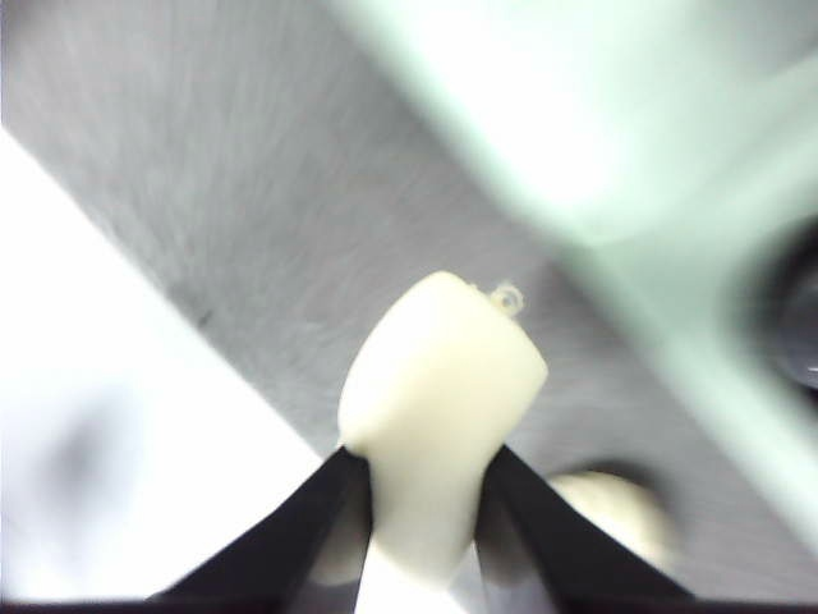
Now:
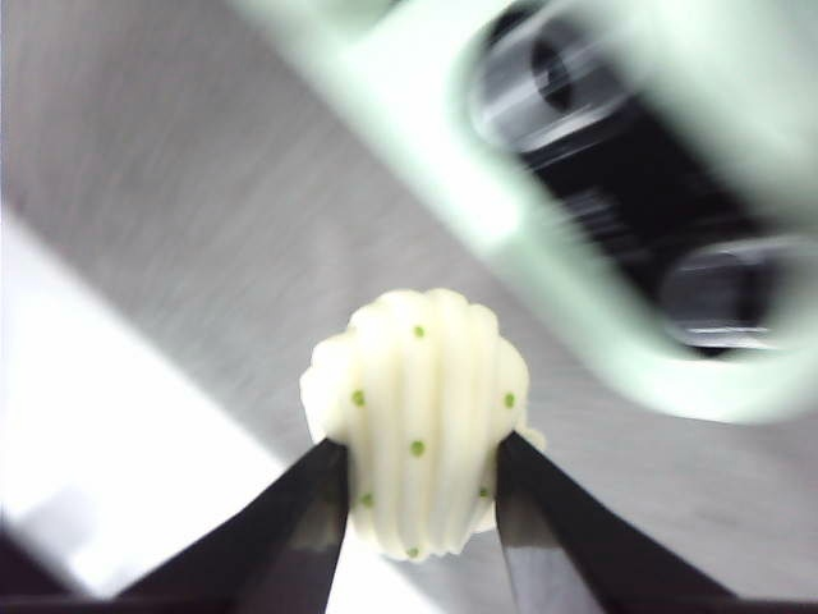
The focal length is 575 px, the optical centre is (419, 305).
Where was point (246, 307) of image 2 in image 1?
hidden
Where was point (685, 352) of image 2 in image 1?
out of view
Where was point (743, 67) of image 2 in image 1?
out of view
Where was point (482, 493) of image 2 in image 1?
moved
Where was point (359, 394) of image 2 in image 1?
moved
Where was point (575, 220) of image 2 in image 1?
out of view
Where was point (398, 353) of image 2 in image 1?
moved
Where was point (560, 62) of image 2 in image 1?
out of view
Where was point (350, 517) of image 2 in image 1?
moved
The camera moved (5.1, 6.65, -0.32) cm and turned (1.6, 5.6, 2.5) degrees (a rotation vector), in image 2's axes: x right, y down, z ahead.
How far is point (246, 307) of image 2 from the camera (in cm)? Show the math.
Match in image 1: hidden, so can't triangulate
Depth: about 25.3 cm
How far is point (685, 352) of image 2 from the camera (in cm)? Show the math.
Match in image 1: out of view, so can't triangulate
Depth: about 18.1 cm
